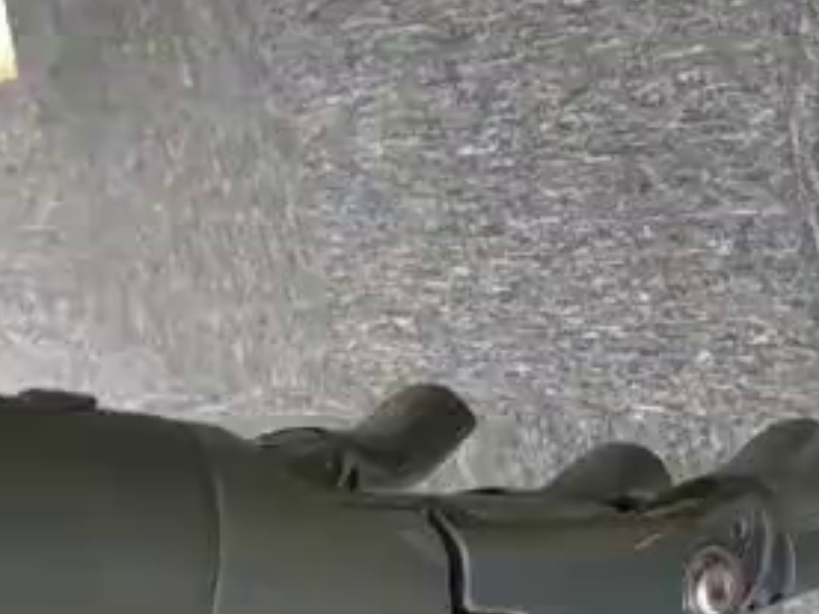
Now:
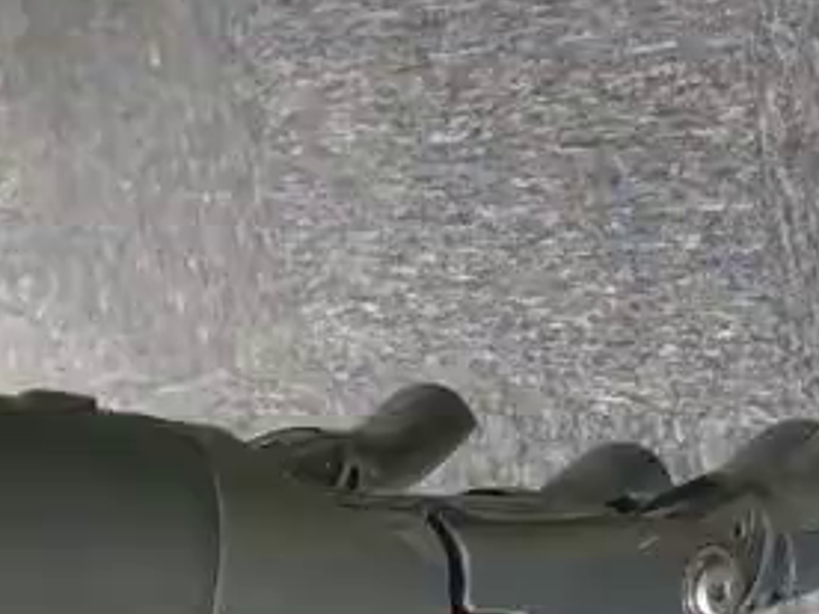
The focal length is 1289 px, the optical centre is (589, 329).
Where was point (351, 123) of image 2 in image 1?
[381, 138]
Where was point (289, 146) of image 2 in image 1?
[320, 163]
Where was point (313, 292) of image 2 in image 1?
[346, 308]
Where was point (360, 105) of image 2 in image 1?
[389, 119]
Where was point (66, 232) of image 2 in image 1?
[102, 255]
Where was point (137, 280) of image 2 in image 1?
[173, 300]
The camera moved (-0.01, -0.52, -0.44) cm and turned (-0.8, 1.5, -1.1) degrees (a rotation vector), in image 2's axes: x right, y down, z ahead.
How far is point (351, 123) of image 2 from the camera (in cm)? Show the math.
Same point in image 1: (381, 138)
Lens distortion: small
Without the rotation = (381, 138) rotated by (0.8, -1.5, 1.1) degrees = (350, 114)
Disparity in y = 114 - 123 = -9 px, too small to triangulate
Depth by eye ≈ 99.1 cm
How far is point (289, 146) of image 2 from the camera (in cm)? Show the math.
Same point in image 1: (320, 163)
Lens distortion: small
Without the rotation = (320, 163) rotated by (0.8, -1.5, 1.1) degrees = (287, 138)
Disparity in y = 138 - 146 = -8 px, too small to triangulate
Depth by eye ≈ 105.6 cm
